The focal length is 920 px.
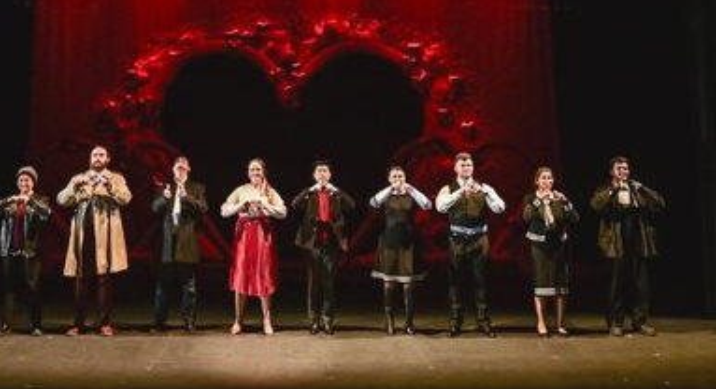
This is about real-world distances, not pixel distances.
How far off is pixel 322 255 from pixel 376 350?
1107mm

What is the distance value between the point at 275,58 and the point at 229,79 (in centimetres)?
59

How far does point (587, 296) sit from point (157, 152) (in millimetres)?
4541

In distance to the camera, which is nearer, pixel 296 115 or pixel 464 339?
pixel 464 339

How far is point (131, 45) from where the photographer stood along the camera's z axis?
9.27 meters

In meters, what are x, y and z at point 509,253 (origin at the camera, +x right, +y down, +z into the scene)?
(1.52, 0.58, 9.39)

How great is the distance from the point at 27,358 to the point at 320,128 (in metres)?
4.48

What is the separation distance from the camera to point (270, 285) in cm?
720

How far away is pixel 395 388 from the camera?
5003mm

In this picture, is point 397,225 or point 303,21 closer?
point 397,225

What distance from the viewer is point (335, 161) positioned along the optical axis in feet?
31.5

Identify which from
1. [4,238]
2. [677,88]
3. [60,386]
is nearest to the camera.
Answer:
[60,386]

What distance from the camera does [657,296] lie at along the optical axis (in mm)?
8966

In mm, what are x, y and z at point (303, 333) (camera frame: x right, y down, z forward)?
(-422, 1066, 7137)

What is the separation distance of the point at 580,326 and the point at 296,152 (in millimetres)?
3446

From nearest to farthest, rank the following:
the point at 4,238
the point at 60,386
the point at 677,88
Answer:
1. the point at 60,386
2. the point at 4,238
3. the point at 677,88

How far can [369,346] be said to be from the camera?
255 inches

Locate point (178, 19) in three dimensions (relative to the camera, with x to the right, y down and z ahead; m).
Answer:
(-1.86, -1.81, 9.30)

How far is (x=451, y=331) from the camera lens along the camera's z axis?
7.03 m

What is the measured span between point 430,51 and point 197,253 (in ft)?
11.9

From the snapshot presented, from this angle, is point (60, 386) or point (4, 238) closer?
point (60, 386)

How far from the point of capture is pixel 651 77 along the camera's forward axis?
920cm

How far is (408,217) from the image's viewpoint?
23.4 feet
